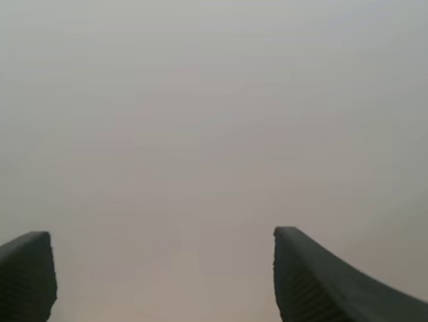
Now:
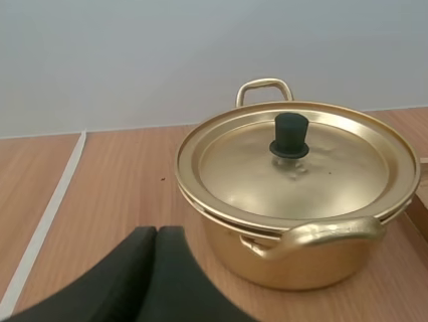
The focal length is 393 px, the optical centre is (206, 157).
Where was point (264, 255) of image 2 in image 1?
out of view
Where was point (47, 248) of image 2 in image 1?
out of view
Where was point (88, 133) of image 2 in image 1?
out of view
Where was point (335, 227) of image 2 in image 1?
out of view
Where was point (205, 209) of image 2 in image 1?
out of view
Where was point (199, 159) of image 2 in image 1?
out of view
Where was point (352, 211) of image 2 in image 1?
out of view
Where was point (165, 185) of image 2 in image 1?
out of view
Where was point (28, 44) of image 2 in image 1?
[158, 264]
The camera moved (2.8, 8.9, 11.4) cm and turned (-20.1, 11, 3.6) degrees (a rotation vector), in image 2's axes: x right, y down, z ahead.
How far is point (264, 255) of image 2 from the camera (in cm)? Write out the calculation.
Match in image 1: out of view, so can't triangulate
Estimated depth ≈ 23.4 cm
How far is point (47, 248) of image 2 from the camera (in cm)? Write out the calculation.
Match in image 1: out of view, so can't triangulate
Estimated depth ≈ 32.5 cm
